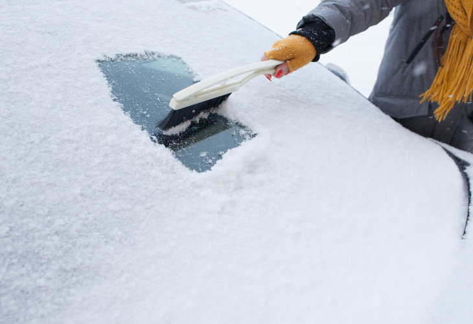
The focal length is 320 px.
Could you tell me the width of the orange fingerless glove? 8 centimetres
Please, the length of the black brush head? 15 centimetres
Give me the width of the knitted glove cuff, please. 8 centimetres
